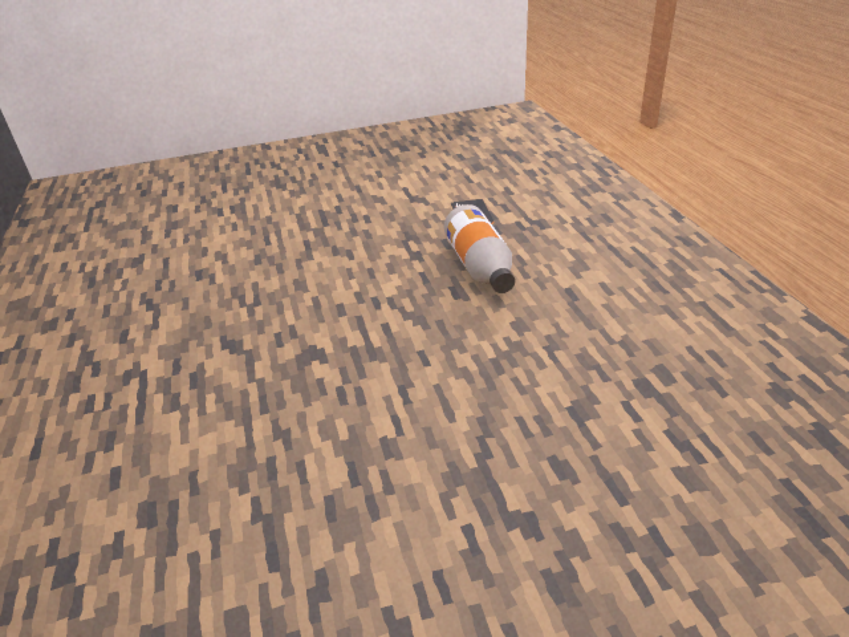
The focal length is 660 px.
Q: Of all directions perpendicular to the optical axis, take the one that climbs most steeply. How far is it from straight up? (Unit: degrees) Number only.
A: 37
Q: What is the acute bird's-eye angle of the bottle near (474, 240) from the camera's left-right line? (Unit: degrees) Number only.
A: 75
